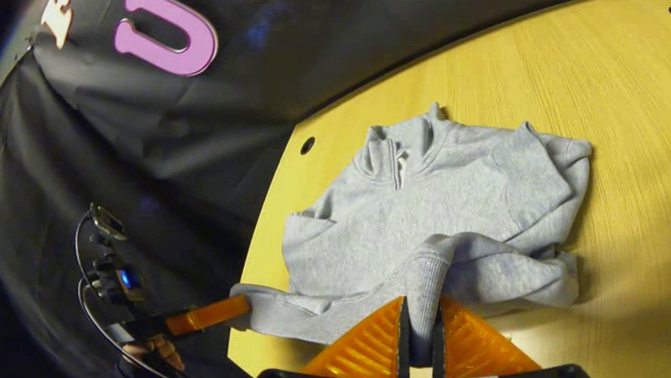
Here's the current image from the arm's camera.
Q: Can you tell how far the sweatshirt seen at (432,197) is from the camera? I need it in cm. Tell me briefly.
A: About 30.5 cm.
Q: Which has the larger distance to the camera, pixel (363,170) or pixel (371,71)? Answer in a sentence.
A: Pixel (371,71) is further.
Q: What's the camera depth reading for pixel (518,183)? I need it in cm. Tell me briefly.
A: Roughly 20.7 cm.
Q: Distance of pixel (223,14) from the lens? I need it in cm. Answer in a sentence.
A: It's 40.1 cm away.
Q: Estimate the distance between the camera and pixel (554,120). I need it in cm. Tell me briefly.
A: Roughly 24.8 cm from the viewpoint.
